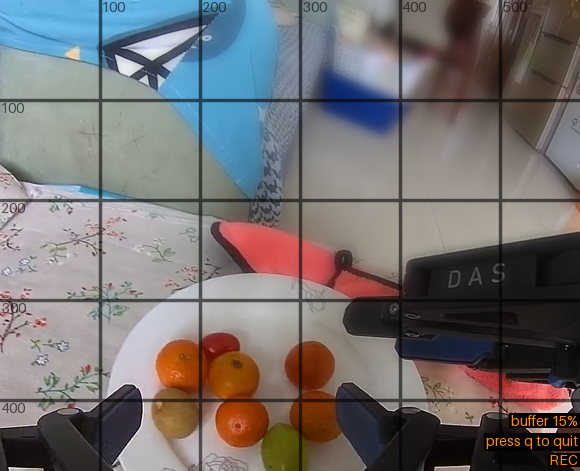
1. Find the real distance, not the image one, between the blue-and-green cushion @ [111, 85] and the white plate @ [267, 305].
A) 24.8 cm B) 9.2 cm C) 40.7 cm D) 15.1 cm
A
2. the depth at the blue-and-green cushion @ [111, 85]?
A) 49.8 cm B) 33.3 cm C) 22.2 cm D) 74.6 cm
B
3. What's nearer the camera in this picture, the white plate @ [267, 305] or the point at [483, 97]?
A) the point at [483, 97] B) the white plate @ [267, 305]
B
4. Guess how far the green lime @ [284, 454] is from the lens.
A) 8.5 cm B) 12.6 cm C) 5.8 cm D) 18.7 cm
D
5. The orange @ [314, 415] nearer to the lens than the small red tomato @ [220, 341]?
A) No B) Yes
B
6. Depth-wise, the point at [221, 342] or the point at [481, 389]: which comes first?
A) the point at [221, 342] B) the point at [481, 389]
A
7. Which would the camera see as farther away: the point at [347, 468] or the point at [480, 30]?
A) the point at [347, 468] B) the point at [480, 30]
B
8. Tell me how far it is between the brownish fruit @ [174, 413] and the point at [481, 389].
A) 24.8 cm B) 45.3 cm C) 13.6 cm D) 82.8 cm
A
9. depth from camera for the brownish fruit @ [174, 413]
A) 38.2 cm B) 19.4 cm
B
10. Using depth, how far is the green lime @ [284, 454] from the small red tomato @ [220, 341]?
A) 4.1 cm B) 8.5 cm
B
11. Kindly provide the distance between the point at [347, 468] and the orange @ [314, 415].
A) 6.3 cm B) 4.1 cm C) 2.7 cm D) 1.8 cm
B
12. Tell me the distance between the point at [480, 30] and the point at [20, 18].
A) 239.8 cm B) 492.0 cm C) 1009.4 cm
A
